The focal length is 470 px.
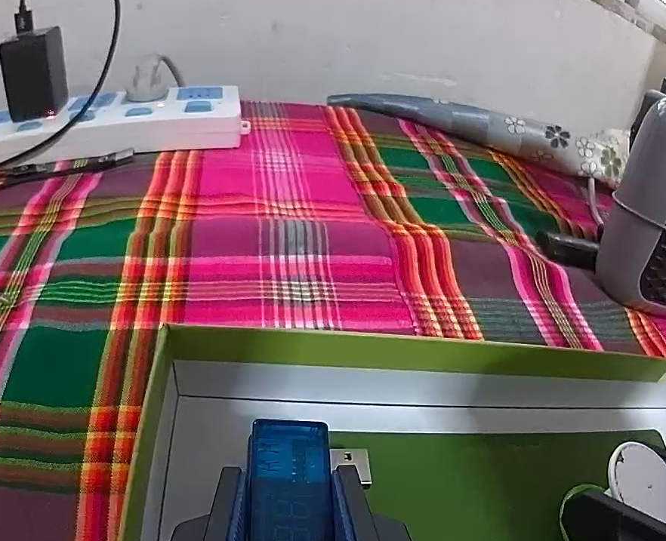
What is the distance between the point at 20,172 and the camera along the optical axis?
10.32 inches

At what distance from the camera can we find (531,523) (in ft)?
0.429

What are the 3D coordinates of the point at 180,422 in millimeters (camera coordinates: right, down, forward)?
(-50, 49, 140)

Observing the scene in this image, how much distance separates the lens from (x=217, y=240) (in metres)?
0.218

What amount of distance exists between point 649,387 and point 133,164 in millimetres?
313

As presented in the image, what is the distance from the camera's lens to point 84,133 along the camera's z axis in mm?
276

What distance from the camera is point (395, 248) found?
23.0 cm

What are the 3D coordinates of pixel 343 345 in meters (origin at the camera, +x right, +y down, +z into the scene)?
(0.003, 0.023, 0.140)

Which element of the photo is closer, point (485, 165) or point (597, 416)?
point (597, 416)

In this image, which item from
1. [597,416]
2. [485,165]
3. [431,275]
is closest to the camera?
[597,416]

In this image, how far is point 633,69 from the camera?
22.38 inches

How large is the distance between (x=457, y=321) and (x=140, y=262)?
0.484ft

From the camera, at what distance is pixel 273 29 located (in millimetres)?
469

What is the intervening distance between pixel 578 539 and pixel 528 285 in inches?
5.99

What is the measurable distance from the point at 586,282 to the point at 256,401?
20.8cm

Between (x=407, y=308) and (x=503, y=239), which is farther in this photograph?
(x=503, y=239)

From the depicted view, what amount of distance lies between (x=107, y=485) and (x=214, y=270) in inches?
4.27

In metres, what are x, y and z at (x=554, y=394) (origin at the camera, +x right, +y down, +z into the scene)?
(0.089, 0.045, 0.165)

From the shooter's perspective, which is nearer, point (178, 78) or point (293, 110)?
point (293, 110)

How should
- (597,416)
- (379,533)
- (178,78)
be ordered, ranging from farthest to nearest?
(178,78) > (597,416) > (379,533)

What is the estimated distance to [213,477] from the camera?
5.02 inches

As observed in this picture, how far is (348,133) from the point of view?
1.197ft

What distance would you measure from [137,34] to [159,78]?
179 mm
